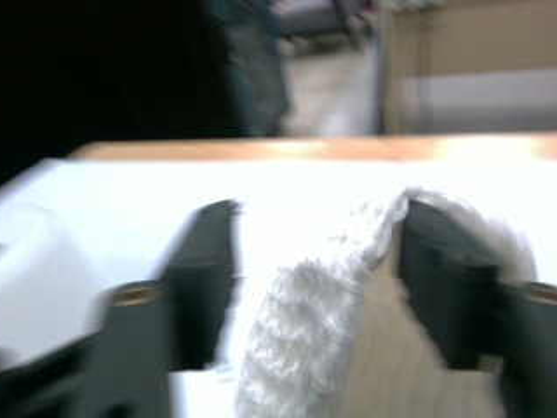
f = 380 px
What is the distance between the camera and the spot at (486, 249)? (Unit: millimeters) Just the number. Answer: 73
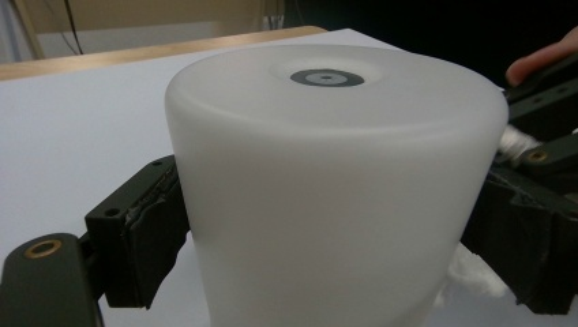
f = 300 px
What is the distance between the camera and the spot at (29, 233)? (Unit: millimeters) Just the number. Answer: 166
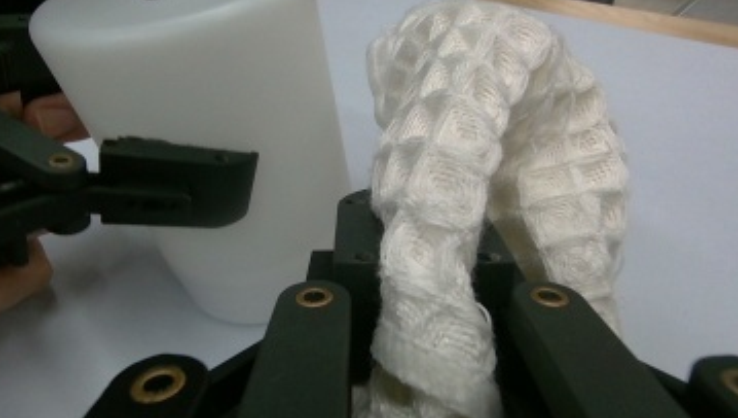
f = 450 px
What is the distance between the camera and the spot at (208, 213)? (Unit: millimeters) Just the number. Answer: 134
